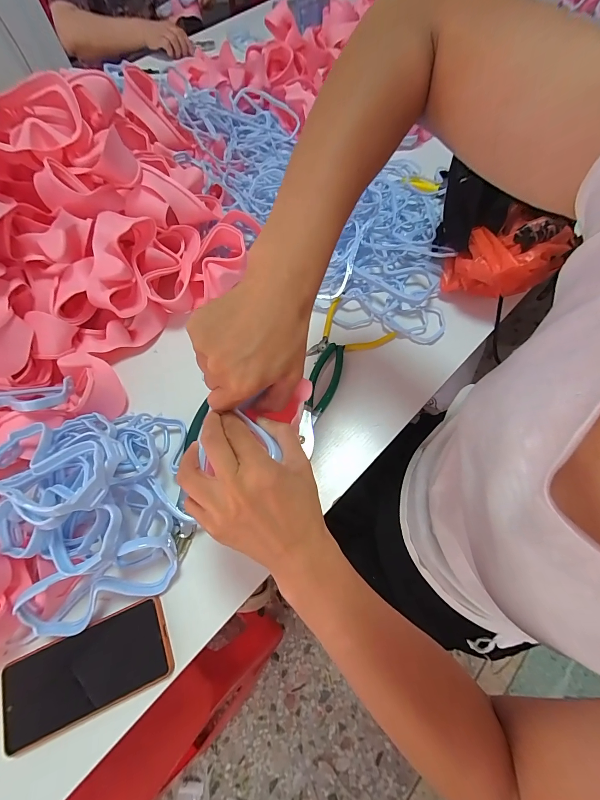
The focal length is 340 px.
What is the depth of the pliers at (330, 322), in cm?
50.6
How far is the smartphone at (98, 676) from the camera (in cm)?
34.4
